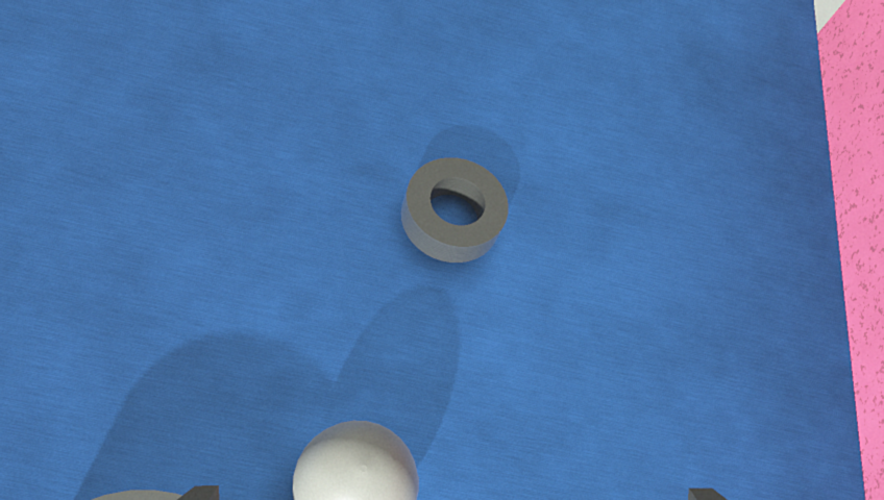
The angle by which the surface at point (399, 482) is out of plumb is 53°.
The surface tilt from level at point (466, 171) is 0°.
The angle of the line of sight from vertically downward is 31°.
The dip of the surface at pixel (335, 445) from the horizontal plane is 36°.
